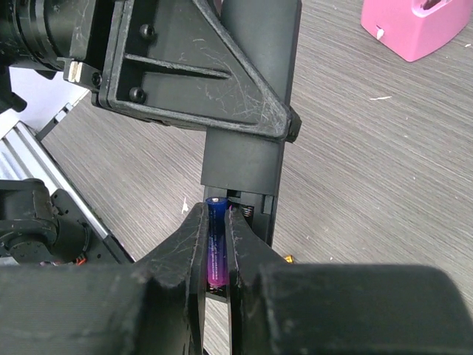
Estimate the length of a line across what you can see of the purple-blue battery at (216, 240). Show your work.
True size ≈ 4.0 cm
Edge pixels: (216, 197), (216, 288)
Apparent size = 288 − 197 = 91 px
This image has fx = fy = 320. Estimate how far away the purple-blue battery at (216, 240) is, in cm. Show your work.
Depth = focal length × true size / apparent size = 320 × 4.0 / 91 = 14.1 cm
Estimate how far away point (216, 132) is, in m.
0.154
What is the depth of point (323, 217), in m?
0.376
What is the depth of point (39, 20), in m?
0.170
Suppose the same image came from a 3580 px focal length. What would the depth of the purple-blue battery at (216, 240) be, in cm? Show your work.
Depth = focal length × true size / apparent size = 3580 × 4.0 / 91 = 157.4 cm
